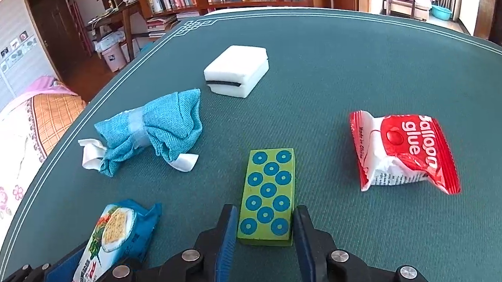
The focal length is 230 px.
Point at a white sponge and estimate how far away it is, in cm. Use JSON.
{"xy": [236, 70], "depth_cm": 20.0}
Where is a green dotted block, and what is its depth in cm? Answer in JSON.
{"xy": [269, 195], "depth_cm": 13.0}
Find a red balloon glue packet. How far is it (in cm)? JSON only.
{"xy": [403, 155], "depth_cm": 11.7}
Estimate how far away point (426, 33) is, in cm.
25.6
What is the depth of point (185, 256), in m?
0.076
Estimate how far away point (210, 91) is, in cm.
23.2
